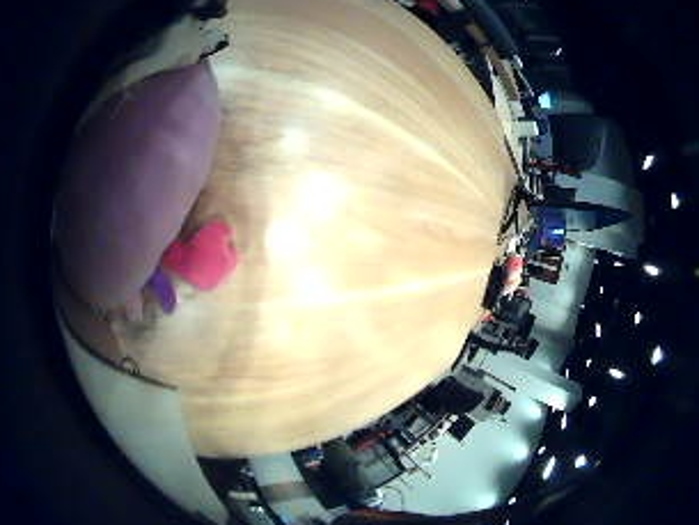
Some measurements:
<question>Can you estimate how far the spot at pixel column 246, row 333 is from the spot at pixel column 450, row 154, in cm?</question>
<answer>29.4</answer>
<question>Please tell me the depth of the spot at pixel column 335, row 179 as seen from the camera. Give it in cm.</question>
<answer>11.9</answer>
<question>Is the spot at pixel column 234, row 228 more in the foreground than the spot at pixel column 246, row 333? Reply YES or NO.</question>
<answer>YES</answer>
